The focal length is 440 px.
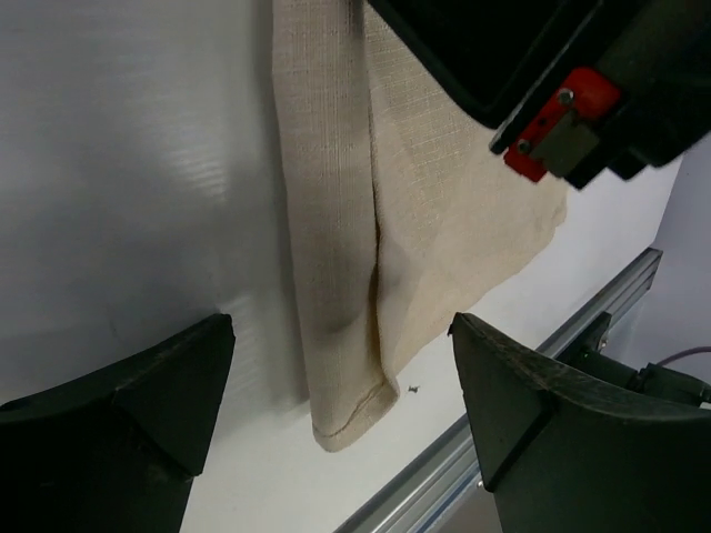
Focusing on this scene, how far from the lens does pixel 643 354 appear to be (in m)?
0.734

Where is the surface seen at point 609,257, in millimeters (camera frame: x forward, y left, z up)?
(473, -275, 17)

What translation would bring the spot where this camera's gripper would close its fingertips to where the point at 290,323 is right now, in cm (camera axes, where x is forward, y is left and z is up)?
(2.3, 2.1, -0.4)

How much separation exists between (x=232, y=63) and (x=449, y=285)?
6.41 inches

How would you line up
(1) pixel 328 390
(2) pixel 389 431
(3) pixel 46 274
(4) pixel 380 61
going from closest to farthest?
1. (3) pixel 46 274
2. (4) pixel 380 61
3. (1) pixel 328 390
4. (2) pixel 389 431

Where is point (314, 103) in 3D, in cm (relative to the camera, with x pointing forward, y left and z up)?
(12.5, 1.3, 4.9)

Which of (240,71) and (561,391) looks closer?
(561,391)

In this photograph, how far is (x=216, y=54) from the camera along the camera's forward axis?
0.115m

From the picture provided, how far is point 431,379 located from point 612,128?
0.767 ft

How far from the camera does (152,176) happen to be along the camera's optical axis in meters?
0.116

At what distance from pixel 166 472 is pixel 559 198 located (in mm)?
300

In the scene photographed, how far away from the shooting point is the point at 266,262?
153mm

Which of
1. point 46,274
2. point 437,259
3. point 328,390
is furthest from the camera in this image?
point 437,259

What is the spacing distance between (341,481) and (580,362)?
1.125ft

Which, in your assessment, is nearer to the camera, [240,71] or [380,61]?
[240,71]

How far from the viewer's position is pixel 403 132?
0.538ft

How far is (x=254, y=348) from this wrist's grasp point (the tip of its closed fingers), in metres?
0.038

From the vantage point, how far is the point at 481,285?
10.74 inches

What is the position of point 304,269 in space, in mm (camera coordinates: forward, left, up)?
(150, 19, 1)

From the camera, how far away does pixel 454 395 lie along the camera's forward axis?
311mm

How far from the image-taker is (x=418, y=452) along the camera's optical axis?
0.989ft

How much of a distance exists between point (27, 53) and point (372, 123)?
9.3 cm

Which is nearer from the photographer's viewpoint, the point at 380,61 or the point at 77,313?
the point at 77,313

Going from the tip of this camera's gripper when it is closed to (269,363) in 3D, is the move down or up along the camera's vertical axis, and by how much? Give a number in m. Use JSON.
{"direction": "down", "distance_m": 0.020}

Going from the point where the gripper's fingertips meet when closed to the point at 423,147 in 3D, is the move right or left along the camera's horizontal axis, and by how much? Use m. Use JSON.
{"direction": "right", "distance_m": 0.032}

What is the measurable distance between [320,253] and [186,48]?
0.231ft

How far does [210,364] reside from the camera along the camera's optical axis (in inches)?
5.12
